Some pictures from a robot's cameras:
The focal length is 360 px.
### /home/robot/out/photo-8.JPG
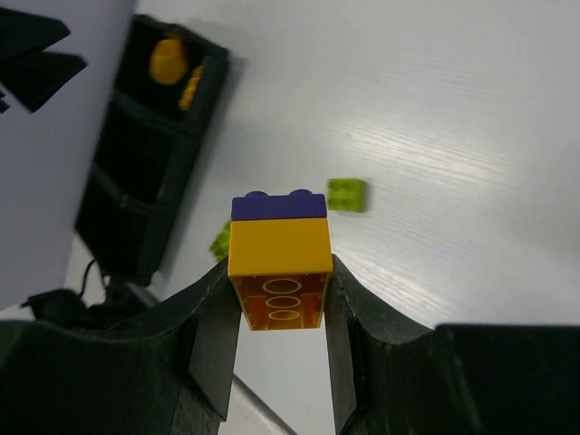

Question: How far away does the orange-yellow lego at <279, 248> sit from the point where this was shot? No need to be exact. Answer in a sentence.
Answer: As far as I can tell, the orange-yellow lego at <279, 248> is 4 inches from the camera.

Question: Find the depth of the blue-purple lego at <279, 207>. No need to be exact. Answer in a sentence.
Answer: Seen from the camera, the blue-purple lego at <279, 207> lies at a depth of 5 inches.

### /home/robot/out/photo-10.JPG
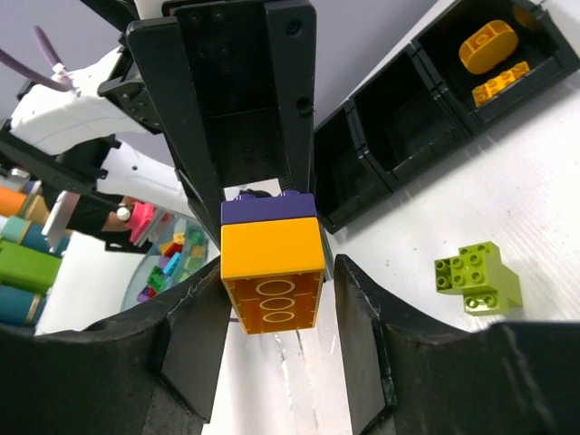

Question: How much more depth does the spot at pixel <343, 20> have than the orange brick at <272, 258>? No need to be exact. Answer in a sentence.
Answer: The spot at pixel <343, 20> is more remote from the camera than the orange brick at <272, 258> by 22 inches.

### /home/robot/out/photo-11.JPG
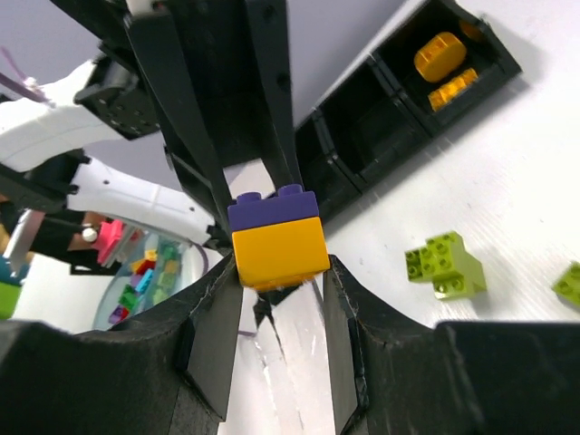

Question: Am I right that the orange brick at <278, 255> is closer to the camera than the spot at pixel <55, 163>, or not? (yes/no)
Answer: Yes.

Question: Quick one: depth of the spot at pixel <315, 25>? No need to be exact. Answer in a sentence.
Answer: The distance from the camera to the spot at pixel <315, 25> is 28 inches.

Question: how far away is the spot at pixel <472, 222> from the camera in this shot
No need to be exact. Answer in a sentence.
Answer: From the lens, the spot at pixel <472, 222> is about 16 inches away.

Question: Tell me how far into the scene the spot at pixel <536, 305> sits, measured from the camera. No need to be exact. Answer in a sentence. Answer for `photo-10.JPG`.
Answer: From where the picture was taken, the spot at pixel <536, 305> is about 13 inches away.

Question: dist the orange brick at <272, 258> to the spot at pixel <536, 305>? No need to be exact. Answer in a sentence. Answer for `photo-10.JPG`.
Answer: The Euclidean distance from the orange brick at <272, 258> to the spot at pixel <536, 305> measures 13 inches.

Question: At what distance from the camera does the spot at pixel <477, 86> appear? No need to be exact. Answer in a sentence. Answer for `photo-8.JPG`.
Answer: The distance from the camera to the spot at pixel <477, 86> is 11 inches.

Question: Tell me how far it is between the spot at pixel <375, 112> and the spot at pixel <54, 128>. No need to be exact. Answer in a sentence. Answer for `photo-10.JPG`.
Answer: Between the spot at pixel <375, 112> and the spot at pixel <54, 128>, the distance is 18 inches.

